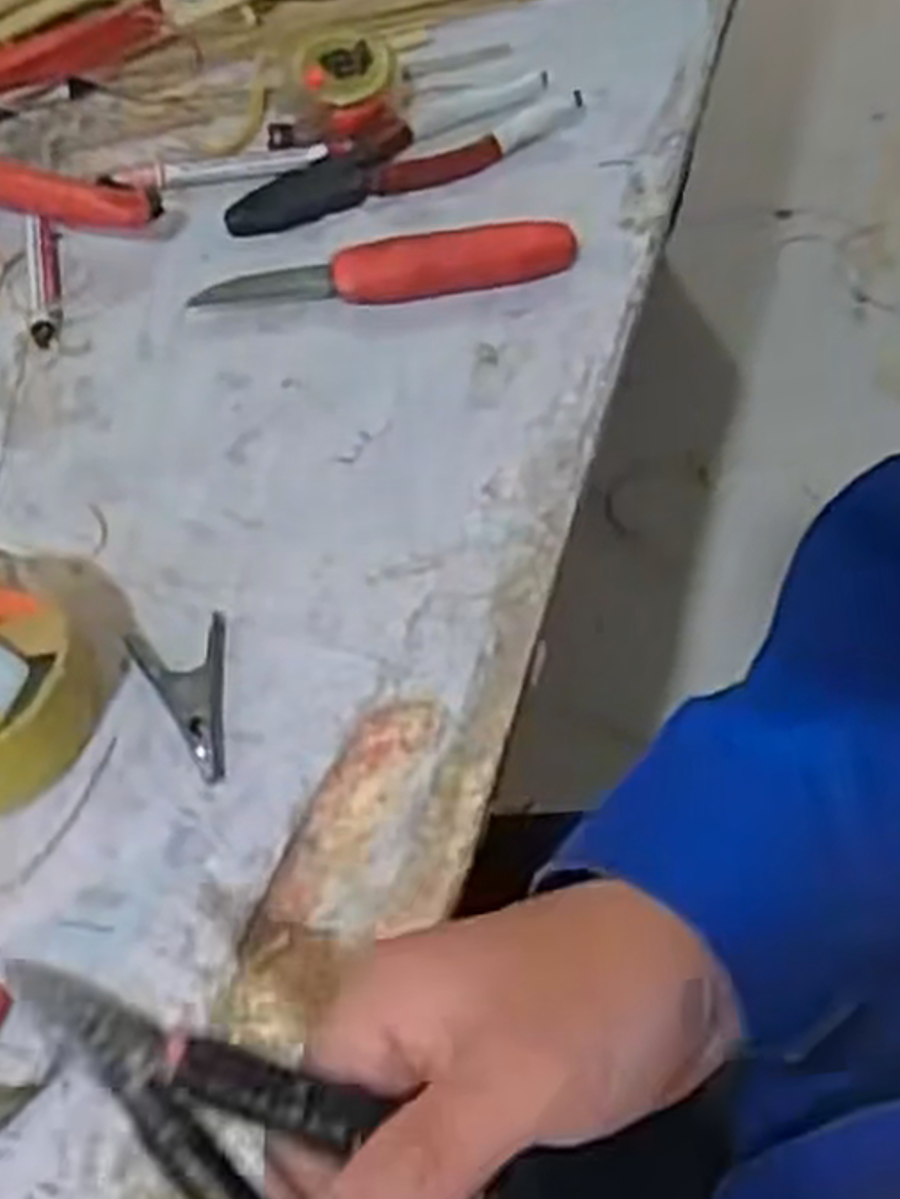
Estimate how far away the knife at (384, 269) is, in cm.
58.1
